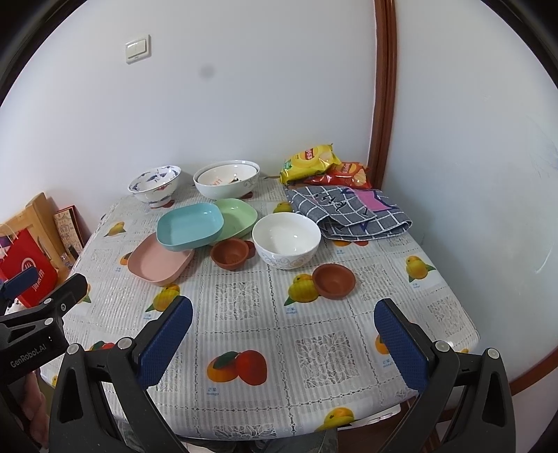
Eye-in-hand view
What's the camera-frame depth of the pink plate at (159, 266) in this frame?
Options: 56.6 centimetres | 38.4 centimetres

38.4 centimetres

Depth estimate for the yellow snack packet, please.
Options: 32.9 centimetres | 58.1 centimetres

58.1 centimetres

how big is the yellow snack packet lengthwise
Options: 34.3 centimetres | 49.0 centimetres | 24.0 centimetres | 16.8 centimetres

16.8 centimetres

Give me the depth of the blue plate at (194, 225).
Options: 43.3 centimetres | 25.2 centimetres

43.3 centimetres

